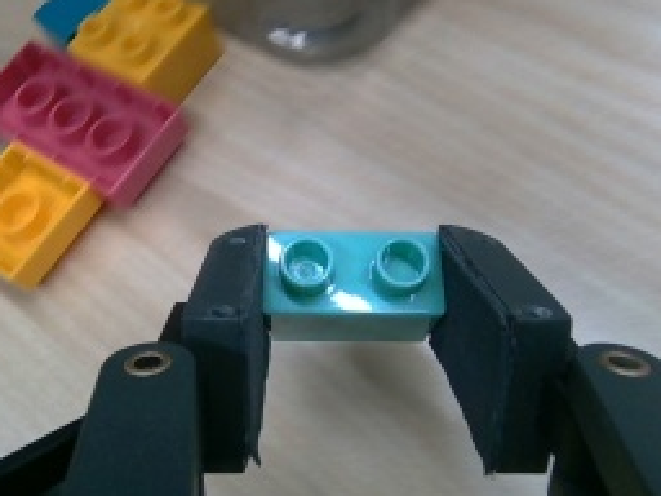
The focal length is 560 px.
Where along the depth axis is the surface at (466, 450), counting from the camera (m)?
Approx. 0.124m.
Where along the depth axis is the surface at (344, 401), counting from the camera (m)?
Approx. 0.131m.
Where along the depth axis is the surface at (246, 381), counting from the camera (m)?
Approx. 0.073m.
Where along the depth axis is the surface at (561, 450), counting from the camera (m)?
Approx. 0.072m.
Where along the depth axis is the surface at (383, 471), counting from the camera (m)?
Approx. 0.124m.
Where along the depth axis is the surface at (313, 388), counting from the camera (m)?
Approx. 0.132m.
